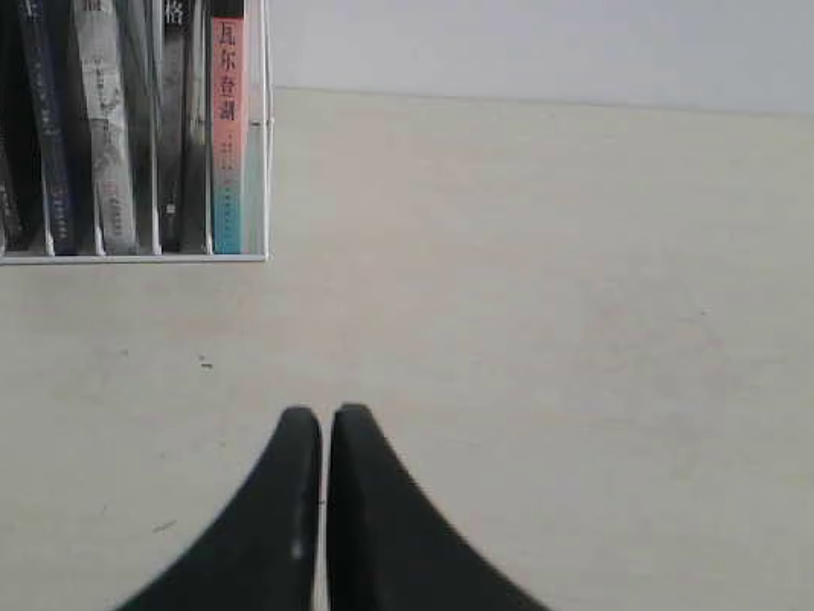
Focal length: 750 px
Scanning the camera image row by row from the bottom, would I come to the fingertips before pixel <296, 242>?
Yes.

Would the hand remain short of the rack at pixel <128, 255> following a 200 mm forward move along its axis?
Yes

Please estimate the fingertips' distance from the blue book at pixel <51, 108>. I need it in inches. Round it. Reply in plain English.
The Euclidean distance from the gripper fingertips to the blue book at pixel <51, 108> is 13 in.

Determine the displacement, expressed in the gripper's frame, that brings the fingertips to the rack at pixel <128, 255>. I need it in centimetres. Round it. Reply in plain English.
Measured from the fingertips in the gripper frame, the rack at pixel <128, 255> lies 12 cm to the left, 8 cm down and 33 cm forward.

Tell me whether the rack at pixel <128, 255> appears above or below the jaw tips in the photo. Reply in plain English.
In the photo, the rack at pixel <128, 255> is above the jaw tips.

